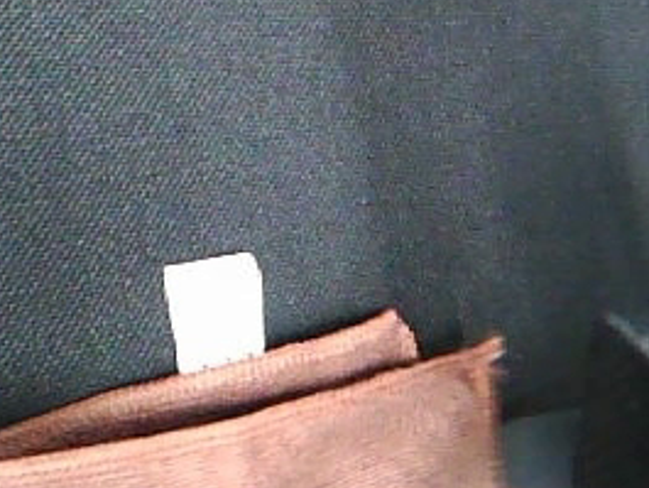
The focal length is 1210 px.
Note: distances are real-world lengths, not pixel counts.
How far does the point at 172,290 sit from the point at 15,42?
7.2 centimetres

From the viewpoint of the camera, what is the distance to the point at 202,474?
0.302 metres

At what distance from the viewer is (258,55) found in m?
0.329

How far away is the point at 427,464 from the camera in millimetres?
350

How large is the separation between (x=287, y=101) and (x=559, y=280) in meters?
0.118

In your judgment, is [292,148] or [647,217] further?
[647,217]

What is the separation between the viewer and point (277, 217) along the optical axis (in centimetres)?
32.7

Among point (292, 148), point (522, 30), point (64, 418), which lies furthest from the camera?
point (522, 30)

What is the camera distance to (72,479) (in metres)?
0.280

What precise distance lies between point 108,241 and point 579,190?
181mm

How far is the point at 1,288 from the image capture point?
10.77 inches

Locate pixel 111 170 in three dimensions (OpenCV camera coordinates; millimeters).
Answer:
(-52, -18, 295)

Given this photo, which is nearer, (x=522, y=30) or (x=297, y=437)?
(x=297, y=437)

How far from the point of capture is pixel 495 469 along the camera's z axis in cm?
36.8

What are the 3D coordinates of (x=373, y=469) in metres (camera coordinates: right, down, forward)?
(0.013, 0.060, 0.337)

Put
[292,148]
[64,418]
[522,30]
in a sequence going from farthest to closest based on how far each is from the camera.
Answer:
[522,30] → [292,148] → [64,418]

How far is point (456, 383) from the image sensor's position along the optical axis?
0.361 meters

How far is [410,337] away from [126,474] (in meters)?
0.098

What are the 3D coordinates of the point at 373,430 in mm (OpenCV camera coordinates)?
(13, 50, 339)

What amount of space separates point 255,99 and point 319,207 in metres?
0.035

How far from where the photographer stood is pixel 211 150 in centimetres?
31.5

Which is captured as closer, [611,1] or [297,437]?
[297,437]

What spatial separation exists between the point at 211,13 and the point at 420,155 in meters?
0.082
